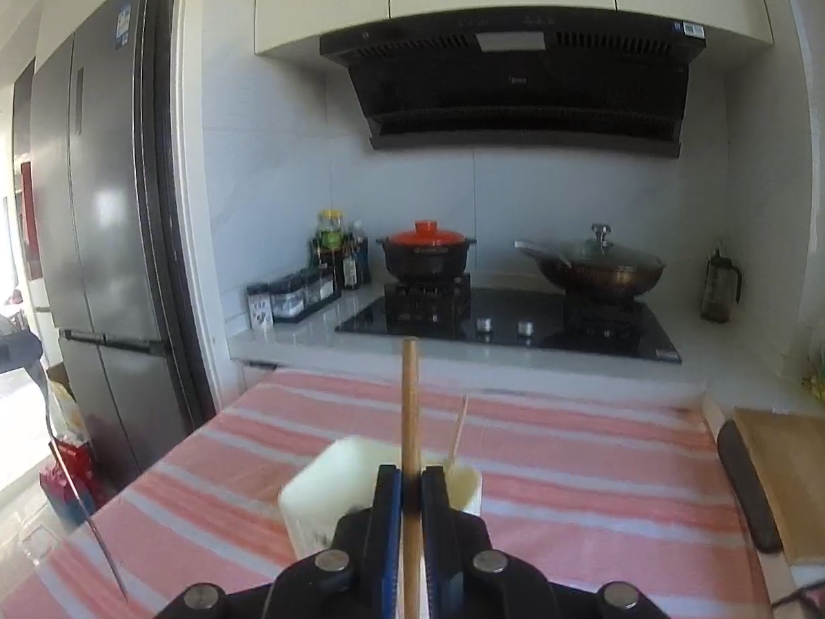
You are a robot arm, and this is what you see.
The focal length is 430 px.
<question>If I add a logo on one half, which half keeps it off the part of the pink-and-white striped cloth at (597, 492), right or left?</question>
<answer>Left.</answer>
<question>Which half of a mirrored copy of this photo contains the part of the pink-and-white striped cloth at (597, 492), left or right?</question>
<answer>Left.</answer>
